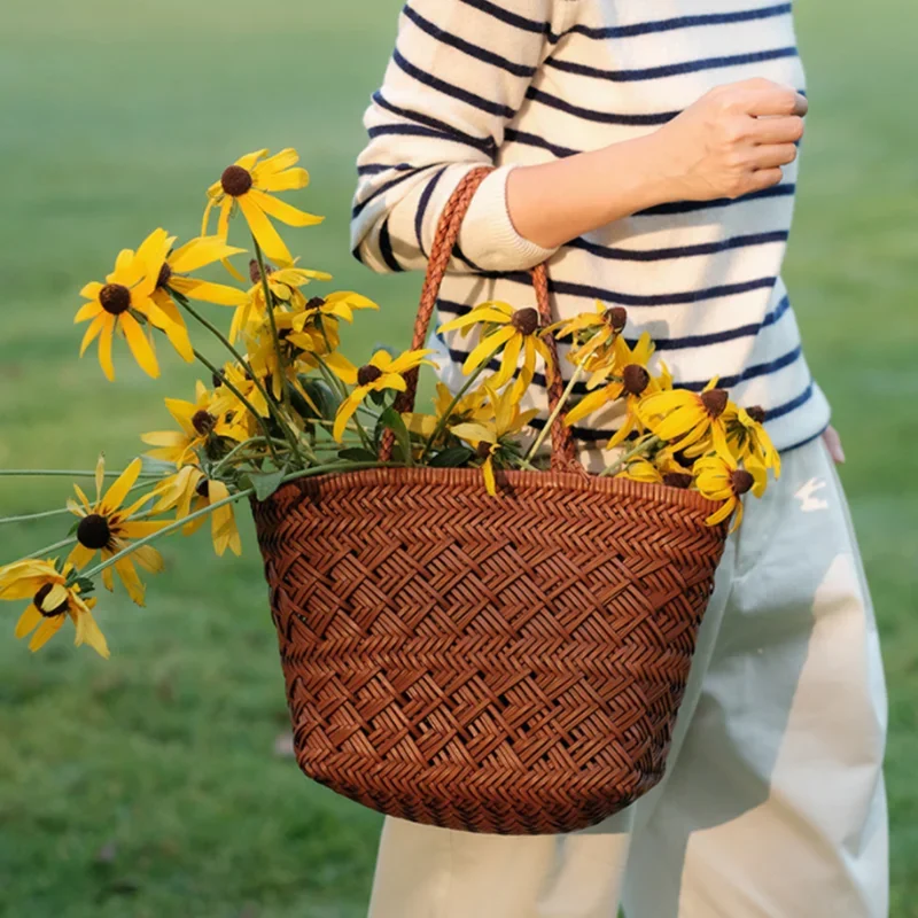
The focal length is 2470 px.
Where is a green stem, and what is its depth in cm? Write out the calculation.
Position in the image: (224, 504)
Edge pixels: (79, 575), (391, 463)
Apparent span = √((391 - 79)² + (575 - 463)²) = 331 px
True span ≈ 23.0 cm
Distance from the camera = focal length · true span / apparent span = 2470 · 23.0 / 331 = 171.6 cm
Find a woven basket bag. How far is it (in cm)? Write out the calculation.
Position in the image: (487, 625)
Edge pixels: (308, 479), (652, 786)
Apparent span = √((652 - 308)² + (786 - 479)²) = 461 px
True span ≈ 32.9 cm
Distance from the camera = focal length · true span / apparent span = 2470 · 32.9 / 461 = 176.3 cm
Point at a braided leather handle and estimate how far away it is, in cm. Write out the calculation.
Position in the image: (430, 301)
Edge pixels: (444, 209), (554, 468)
Apparent span = √((554 - 444)² + (468 - 209)²) = 281 px
True span ≈ 21.1 cm
Distance from the camera = focal length · true span / apparent span = 2470 · 21.1 / 281 = 185.5 cm
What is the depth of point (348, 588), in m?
1.782
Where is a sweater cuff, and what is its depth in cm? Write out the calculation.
Position in the image: (497, 230)
Edge pixels: (481, 184), (512, 270)
Apparent span = √((512 - 481)² + (270 - 184)²) = 91 px
True span ≈ 6.9 cm
Distance from the camera = focal length · true span / apparent span = 2470 · 6.9 / 91 = 187.3 cm
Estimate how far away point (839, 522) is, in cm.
210.2
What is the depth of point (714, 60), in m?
1.931
